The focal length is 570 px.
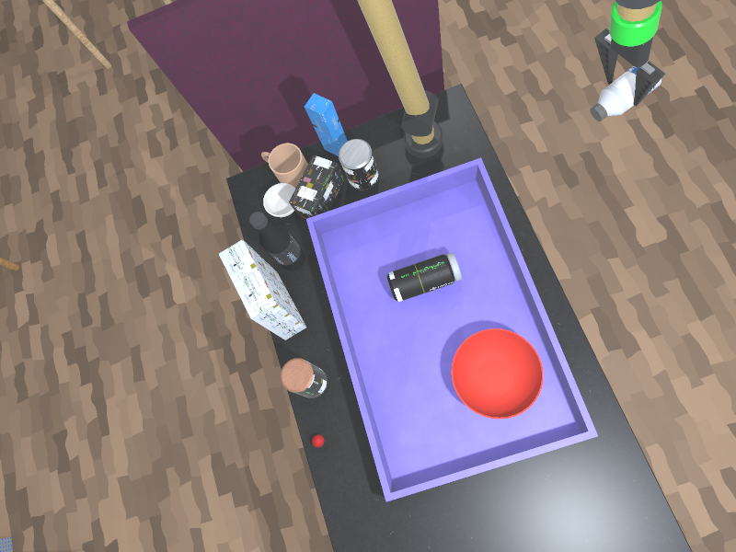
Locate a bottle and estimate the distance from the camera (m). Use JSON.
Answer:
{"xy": [617, 96], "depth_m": 0.993}

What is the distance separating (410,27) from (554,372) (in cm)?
87.3

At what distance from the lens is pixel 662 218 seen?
188.0 cm

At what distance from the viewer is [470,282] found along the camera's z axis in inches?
47.56

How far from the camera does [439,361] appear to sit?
1.170m

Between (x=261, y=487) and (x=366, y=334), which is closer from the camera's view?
(x=366, y=334)

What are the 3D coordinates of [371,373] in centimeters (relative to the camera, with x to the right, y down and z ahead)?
(0.7, 20.3, 118.7)

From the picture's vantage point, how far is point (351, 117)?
1618 millimetres

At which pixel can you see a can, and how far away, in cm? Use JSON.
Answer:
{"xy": [359, 164], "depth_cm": 121.8}

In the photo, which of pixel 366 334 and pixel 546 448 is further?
pixel 366 334

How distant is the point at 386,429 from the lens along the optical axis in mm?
1147

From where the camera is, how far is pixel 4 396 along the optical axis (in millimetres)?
2101

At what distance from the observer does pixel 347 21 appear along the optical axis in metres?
1.290

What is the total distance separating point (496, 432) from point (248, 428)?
105.2 centimetres

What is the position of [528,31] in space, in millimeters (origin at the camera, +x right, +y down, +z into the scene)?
(619, -942, 2184)

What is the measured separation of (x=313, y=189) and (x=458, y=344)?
0.463 metres

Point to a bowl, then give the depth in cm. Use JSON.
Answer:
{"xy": [279, 200], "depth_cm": 134.7}

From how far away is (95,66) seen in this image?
8.242ft

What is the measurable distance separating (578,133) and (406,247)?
3.634 ft

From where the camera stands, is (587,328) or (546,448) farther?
(587,328)
